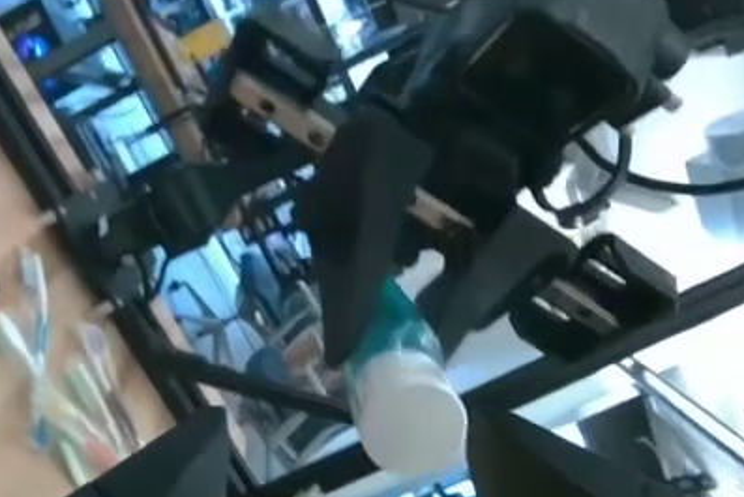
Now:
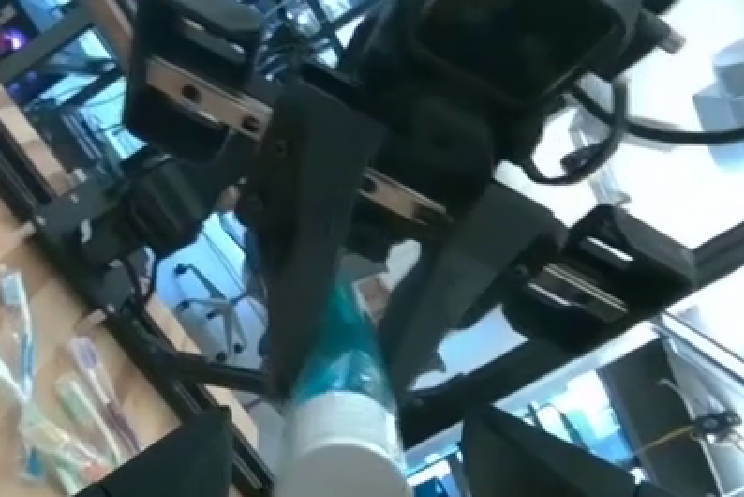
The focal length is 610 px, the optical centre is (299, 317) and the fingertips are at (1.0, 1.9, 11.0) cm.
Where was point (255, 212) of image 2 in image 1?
[309, 214]
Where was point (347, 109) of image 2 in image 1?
[406, 132]
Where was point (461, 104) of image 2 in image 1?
[498, 137]
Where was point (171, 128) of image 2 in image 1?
[240, 136]
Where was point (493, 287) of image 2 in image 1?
[513, 293]
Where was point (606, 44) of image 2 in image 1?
[620, 99]
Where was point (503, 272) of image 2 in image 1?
[522, 281]
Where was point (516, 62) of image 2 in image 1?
[545, 108]
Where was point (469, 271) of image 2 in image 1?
[494, 276]
